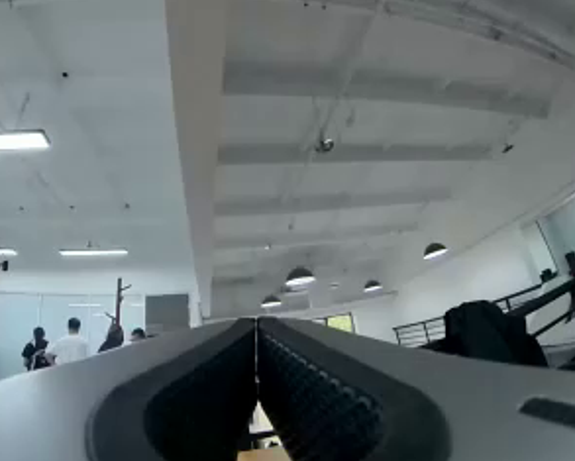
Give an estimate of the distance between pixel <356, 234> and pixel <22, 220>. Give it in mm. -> 7297
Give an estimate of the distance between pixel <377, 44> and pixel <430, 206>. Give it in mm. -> 5248
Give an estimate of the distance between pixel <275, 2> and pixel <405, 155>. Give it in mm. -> 3523
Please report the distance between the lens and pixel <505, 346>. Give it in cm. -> 140.0
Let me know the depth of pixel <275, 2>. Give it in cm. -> 203.8
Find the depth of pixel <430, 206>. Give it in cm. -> 700.4
